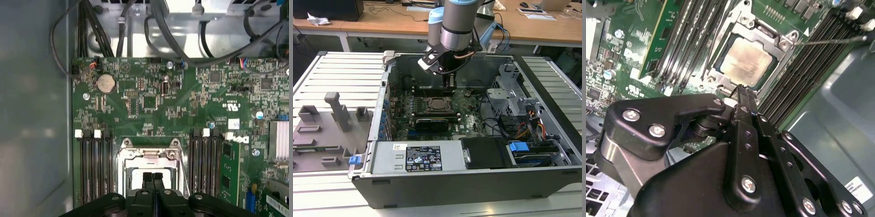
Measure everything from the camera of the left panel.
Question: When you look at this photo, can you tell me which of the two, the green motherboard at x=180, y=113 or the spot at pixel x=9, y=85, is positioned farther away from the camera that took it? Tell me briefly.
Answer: The green motherboard at x=180, y=113 lies farther out.

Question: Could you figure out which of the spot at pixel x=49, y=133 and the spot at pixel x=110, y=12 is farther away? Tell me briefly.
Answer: The spot at pixel x=110, y=12 is further.

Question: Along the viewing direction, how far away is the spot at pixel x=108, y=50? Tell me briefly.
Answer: Estimated at 8.3 inches.

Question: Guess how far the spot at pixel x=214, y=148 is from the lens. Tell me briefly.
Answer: Estimated at 7.9 inches.

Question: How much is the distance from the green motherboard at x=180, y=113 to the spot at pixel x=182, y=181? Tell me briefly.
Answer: Around 3.1 inches, point to point.

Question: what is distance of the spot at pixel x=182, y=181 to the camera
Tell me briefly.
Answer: Close to 8.1 inches.

